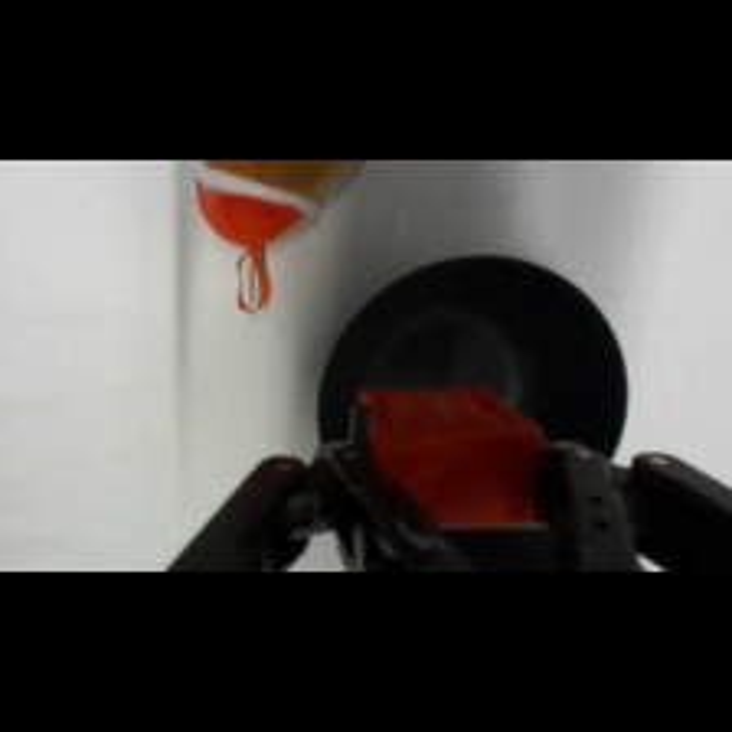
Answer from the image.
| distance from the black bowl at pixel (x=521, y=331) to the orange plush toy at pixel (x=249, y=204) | 17.8 centimeters |
